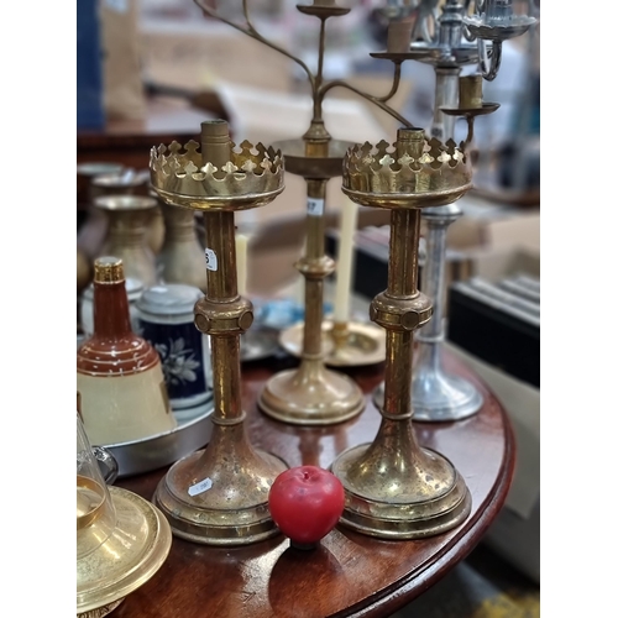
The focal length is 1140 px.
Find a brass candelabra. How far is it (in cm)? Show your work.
Pixel: (229, 457)
Edges: (218, 120), (221, 543)
Apparent size = √((221 − 218)² + (543 − 120)²) = 423 px
Real size ≈ 41.5 cm
Distance from the camera = focal length × real size ÷ apparent size = 1140 × 41.5 ÷ 423 = 111.8 cm
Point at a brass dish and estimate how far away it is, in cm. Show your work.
Pixel: (122, 554)
Edges: (85, 614), (152, 506)
Apparent size = √((152 − 85)² + (614 − 506)²) = 127 px
Real size ≈ 11.7 cm
Distance from the camera = focal length × real size ÷ apparent size = 1140 × 11.7 ÷ 127 = 105.0 cm
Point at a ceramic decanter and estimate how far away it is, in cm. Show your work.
Pixel: (119, 368)
Edges: (101, 257), (129, 440)
Apparent size = √((129 − 101)² + (440 − 257)²) = 185 px
Real size ≈ 19.9 cm
Distance from the camera = focal length × real size ÷ apparent size = 1140 × 19.9 ÷ 185 = 122.6 cm
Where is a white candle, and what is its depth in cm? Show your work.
Pixel: (345, 260)
Edges: (340, 321), (349, 198)
Apparent size = √((349 − 340)² + (321 − 198)²) = 123 px
Real size ≈ 16.9 cm
Distance from the camera = focal length × real size ÷ apparent size = 1140 × 16.9 ÷ 123 = 156.6 cm
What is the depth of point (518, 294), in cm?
176.1
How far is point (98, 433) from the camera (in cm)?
122.9
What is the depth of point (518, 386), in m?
1.656
